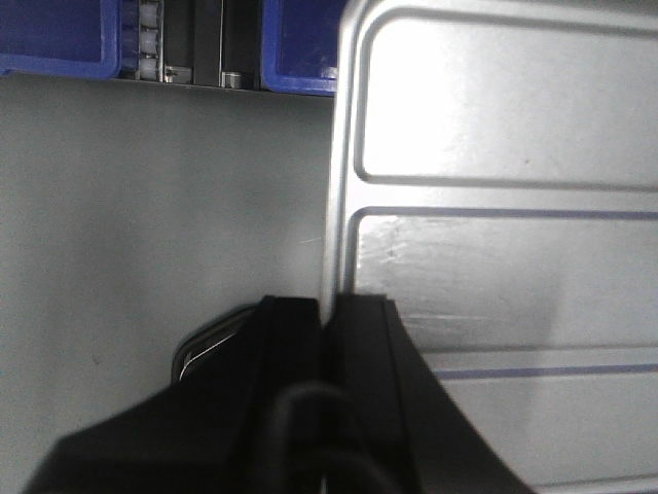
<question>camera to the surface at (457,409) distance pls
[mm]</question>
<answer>76 mm</answer>
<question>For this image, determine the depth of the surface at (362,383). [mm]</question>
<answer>82 mm</answer>
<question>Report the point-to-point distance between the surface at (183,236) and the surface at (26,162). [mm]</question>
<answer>302 mm</answer>
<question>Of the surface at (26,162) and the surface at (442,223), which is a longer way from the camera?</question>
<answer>the surface at (26,162)</answer>
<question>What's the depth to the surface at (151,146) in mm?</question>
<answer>920 mm</answer>
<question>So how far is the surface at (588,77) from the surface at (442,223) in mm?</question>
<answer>51 mm</answer>
